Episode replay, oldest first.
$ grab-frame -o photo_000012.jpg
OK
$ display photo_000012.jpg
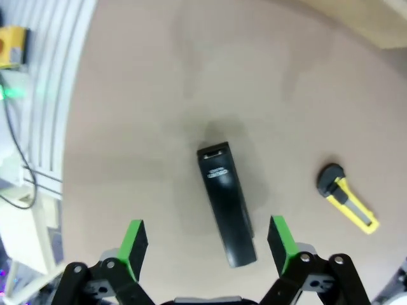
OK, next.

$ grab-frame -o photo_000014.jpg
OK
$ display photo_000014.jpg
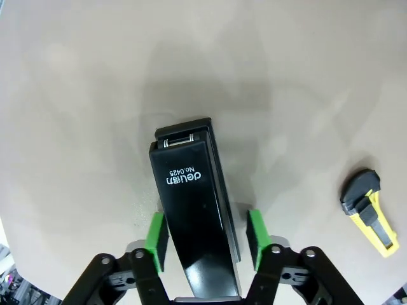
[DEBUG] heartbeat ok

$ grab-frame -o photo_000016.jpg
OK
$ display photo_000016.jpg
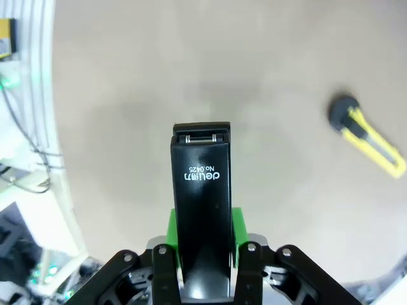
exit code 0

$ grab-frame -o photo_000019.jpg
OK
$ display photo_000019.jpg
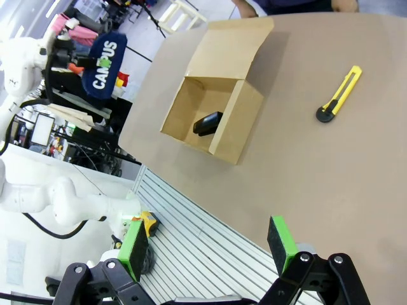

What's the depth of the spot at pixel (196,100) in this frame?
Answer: approx. 694 mm
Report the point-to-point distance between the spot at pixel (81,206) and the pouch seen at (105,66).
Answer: approx. 548 mm
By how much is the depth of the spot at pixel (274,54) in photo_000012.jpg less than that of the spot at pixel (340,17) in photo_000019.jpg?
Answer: 225 mm
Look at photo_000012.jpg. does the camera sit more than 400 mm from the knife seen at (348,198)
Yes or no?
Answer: no
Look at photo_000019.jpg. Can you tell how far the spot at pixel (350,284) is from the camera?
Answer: approx. 85 mm
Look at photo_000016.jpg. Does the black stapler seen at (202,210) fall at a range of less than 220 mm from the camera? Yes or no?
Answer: yes
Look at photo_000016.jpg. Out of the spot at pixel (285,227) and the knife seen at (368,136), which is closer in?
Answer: the knife seen at (368,136)
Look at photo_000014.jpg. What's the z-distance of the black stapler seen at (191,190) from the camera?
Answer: approx. 108 mm
